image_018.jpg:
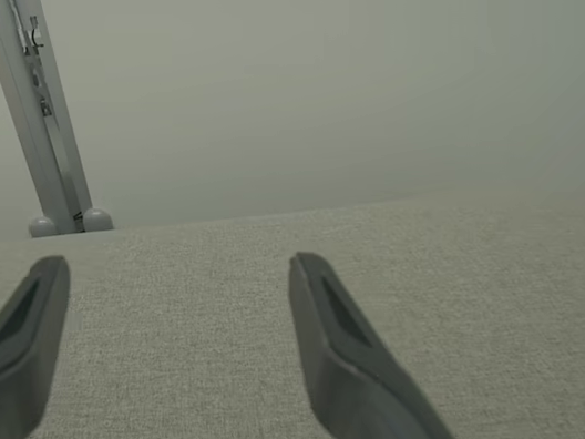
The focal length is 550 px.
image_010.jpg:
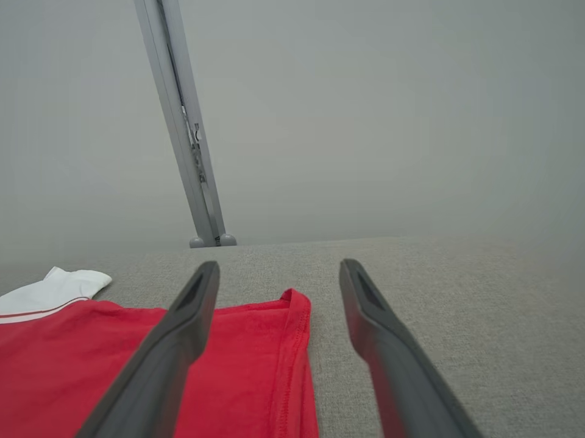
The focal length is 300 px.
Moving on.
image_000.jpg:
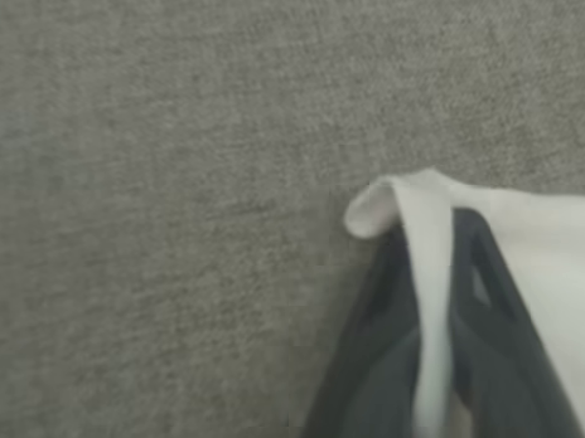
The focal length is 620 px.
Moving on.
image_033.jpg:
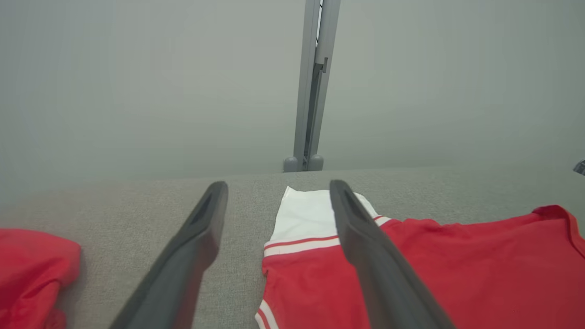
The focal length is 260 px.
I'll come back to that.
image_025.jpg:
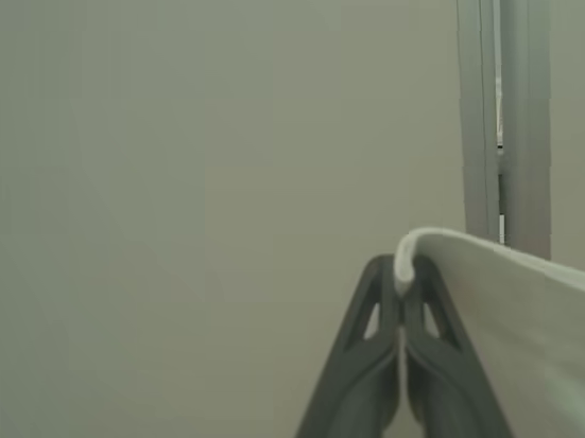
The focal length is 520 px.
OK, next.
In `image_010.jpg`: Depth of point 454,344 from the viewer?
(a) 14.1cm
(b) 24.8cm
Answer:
(b) 24.8cm
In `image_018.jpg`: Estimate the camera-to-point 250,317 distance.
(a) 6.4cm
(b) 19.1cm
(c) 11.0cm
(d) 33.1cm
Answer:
(d) 33.1cm
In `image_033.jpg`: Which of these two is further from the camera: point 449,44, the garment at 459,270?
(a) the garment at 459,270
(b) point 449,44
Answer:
(b) point 449,44
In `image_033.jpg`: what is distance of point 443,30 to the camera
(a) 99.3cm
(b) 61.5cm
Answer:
(b) 61.5cm
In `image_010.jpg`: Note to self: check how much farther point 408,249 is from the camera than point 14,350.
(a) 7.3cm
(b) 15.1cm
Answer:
(b) 15.1cm
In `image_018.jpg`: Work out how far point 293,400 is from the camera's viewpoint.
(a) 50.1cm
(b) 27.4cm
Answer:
(b) 27.4cm
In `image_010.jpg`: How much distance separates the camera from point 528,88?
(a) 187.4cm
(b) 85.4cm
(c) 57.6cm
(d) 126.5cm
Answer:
(c) 57.6cm
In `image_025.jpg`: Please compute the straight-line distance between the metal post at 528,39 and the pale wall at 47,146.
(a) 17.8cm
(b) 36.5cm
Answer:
(b) 36.5cm
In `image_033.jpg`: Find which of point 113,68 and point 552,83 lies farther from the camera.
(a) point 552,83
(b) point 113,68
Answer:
(a) point 552,83
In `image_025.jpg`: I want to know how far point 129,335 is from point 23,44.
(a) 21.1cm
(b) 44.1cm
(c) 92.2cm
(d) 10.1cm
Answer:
(a) 21.1cm
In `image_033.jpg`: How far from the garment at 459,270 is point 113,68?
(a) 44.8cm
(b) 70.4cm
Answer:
(b) 70.4cm
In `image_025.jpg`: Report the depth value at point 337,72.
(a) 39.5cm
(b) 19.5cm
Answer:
(a) 39.5cm
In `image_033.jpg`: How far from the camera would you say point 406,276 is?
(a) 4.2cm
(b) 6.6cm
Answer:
(b) 6.6cm
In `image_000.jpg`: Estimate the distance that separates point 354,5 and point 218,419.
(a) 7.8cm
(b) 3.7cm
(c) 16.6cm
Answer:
(a) 7.8cm
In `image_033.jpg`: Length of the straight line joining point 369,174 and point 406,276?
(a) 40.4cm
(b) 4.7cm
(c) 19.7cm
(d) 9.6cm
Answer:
(a) 40.4cm
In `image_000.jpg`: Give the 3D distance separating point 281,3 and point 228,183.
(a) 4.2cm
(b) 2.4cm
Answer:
(a) 4.2cm
